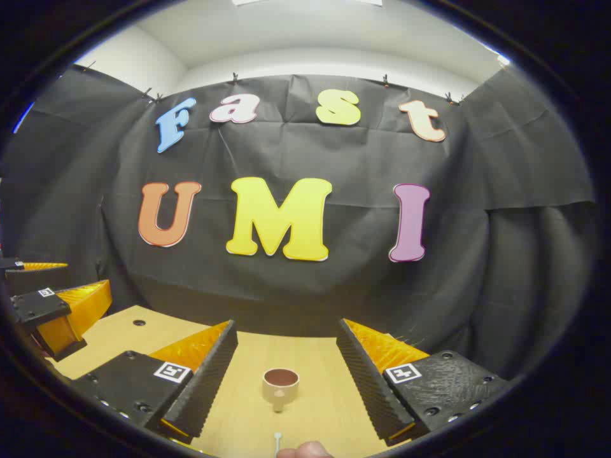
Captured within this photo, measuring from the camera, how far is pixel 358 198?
2.248 feet

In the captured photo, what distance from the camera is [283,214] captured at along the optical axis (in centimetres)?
68.0

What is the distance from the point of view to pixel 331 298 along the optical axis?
65.8 cm

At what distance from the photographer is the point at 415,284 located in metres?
0.656

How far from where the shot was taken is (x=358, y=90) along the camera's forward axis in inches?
30.77

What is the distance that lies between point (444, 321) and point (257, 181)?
100.4cm

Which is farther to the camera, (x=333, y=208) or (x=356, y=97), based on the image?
(x=356, y=97)

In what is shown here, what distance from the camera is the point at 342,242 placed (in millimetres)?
666

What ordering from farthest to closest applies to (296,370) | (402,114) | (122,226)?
(402,114), (122,226), (296,370)

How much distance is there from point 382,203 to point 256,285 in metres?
0.541

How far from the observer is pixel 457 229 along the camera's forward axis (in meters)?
0.661

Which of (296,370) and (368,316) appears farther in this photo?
(368,316)

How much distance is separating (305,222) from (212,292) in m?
0.436

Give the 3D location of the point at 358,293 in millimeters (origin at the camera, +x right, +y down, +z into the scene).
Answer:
(186, 252, 660)

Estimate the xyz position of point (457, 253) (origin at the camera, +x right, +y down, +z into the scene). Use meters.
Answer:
(0.624, 0.105, 0.650)

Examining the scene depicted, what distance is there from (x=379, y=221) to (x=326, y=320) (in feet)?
1.447

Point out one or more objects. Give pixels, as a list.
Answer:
- beige cup (280, 385)
- toothbrush (277, 439)

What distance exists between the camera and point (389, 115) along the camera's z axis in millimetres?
754
